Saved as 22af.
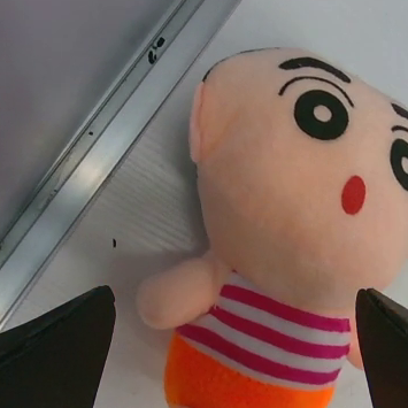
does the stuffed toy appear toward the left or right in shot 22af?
right
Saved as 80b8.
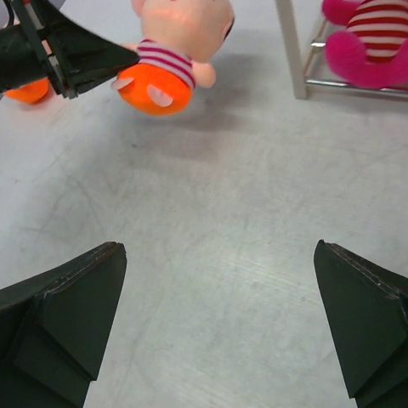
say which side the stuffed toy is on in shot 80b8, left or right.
right
